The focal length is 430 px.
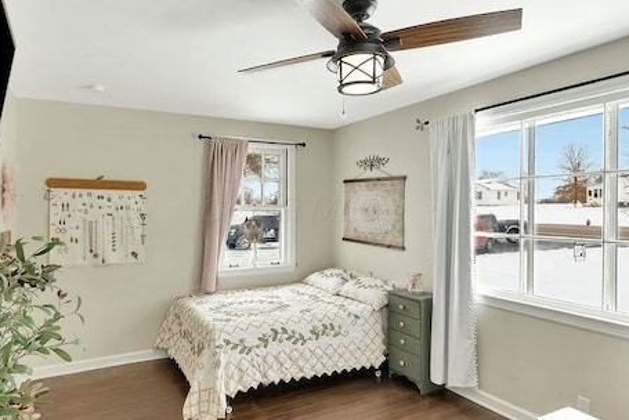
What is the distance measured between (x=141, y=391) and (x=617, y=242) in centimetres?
359

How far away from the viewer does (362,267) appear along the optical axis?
478cm

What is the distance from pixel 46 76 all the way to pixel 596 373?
13.9 feet

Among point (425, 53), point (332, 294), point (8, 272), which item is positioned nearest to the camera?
point (8, 272)

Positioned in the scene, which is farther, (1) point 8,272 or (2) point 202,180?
(2) point 202,180

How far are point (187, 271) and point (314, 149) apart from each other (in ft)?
6.74

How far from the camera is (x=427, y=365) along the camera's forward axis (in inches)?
141

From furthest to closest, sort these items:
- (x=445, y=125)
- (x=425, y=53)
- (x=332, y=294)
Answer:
(x=332, y=294) > (x=445, y=125) > (x=425, y=53)

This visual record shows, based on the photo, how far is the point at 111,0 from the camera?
2.02m

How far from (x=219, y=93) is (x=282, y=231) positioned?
6.45ft

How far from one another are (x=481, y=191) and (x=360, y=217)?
1548 mm

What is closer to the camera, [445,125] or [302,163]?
[445,125]

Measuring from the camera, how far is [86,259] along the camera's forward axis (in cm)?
393

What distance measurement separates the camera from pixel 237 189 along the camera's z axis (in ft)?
14.9

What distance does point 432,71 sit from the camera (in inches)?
123

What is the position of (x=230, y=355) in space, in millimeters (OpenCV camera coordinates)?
(-630, 1078, 3150)

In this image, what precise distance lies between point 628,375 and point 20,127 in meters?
4.85

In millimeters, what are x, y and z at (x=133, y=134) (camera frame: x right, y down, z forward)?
(-1794, -745, 4142)

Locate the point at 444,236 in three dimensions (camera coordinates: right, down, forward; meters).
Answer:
(1.04, 0.22, 3.55)

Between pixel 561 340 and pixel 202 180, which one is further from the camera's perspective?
pixel 202 180

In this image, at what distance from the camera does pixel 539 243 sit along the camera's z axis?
3.16 metres

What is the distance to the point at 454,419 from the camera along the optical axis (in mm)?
3153

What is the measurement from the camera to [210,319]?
3.37m
